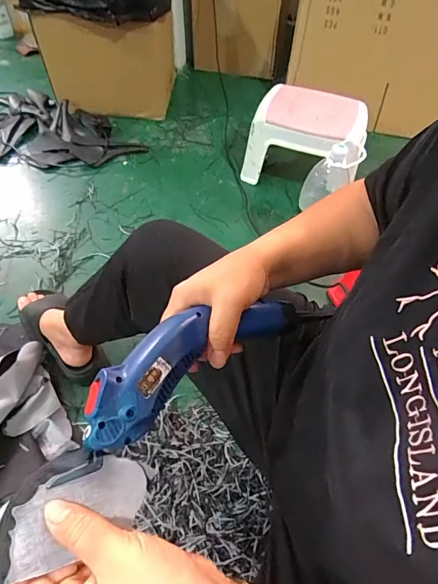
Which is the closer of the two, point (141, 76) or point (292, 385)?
point (292, 385)

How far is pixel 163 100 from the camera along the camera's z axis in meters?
1.580

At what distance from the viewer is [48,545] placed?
240 mm

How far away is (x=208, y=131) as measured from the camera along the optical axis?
4.349 feet

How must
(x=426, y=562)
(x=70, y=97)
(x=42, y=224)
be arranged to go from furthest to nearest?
(x=70, y=97), (x=42, y=224), (x=426, y=562)

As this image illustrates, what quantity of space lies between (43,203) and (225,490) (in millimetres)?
891

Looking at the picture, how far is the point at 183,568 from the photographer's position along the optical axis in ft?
0.749

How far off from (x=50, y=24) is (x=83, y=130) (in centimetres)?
29.1

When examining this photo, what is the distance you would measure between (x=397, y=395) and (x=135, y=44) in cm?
129.5

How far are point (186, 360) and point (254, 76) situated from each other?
1.516 meters

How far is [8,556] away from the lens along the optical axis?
22.5 cm

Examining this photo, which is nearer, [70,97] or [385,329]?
[385,329]

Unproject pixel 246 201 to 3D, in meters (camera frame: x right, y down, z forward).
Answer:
(0.080, -0.259, 1.151)

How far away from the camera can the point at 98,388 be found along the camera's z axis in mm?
285

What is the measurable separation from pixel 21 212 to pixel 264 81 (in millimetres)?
1036

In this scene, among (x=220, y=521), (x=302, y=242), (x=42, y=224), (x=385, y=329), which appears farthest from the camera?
(x=42, y=224)

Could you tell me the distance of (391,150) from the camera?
135.7 cm

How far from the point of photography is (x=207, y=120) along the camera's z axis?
4.447 ft

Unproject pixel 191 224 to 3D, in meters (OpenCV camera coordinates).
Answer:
(-0.077, -0.186, 1.104)

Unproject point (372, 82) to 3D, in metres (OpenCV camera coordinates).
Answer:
(0.476, -0.650, 1.246)

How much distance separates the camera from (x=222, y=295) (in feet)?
1.086

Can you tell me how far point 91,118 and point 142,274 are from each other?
0.968m

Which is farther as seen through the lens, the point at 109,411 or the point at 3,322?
the point at 3,322
